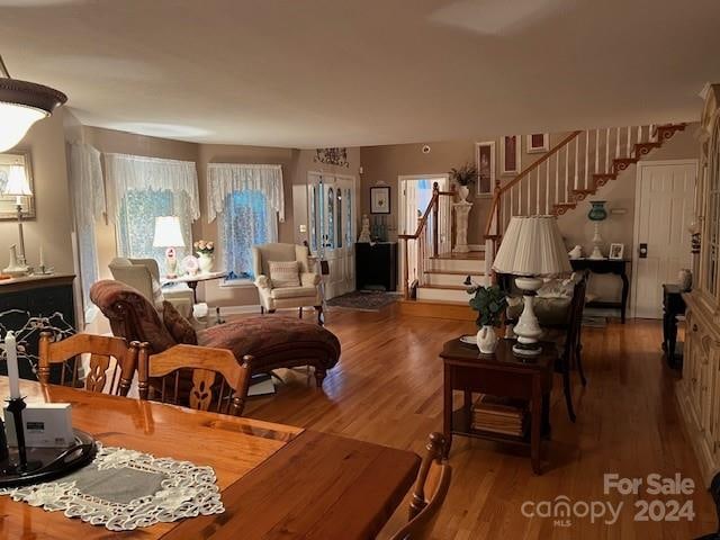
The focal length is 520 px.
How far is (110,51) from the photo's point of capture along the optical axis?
9.45 ft

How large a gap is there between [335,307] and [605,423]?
4.86 meters

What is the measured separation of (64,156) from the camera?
4.34 m

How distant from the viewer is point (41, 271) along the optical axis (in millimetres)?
4062

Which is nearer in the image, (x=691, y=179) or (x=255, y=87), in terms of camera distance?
(x=255, y=87)

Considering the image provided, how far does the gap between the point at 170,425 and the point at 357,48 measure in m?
2.16

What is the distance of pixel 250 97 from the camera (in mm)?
4047

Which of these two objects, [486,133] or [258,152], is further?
[258,152]

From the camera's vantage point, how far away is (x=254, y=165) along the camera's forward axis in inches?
291

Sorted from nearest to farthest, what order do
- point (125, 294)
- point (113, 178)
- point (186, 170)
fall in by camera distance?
point (125, 294) → point (113, 178) → point (186, 170)

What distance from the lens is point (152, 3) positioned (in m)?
2.22

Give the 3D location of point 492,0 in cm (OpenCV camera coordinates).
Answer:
(56, -114, 222)

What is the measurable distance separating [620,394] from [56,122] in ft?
16.4

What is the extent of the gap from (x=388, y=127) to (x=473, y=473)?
12.1 ft

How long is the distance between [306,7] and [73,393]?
71.5 inches

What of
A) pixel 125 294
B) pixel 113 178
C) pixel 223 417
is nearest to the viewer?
pixel 223 417

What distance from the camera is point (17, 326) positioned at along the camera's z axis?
3.69m

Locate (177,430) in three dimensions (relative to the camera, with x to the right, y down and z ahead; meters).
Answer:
(-0.55, 0.48, 1.59)

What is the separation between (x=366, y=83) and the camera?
142 inches

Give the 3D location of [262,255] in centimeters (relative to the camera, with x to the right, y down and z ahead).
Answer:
(-129, -19, 696)

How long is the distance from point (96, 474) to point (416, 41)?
2.40 metres

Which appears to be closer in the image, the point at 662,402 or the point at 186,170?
the point at 662,402

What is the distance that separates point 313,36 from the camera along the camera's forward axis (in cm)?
265
